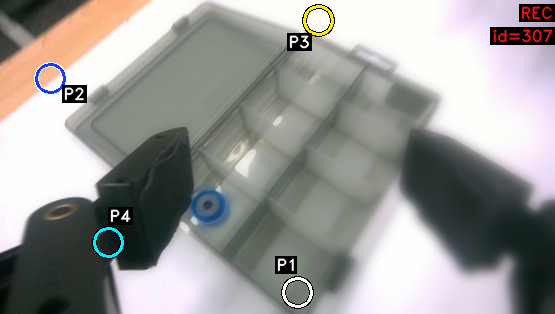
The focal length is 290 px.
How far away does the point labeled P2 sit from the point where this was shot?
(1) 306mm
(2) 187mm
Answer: (1) 306mm
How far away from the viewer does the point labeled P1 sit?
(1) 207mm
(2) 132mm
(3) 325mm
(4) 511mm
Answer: (1) 207mm
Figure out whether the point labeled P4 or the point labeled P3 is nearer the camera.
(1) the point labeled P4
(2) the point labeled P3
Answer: (1) the point labeled P4
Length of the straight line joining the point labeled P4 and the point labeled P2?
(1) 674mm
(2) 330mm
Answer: (2) 330mm
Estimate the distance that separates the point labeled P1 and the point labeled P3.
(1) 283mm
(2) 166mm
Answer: (1) 283mm
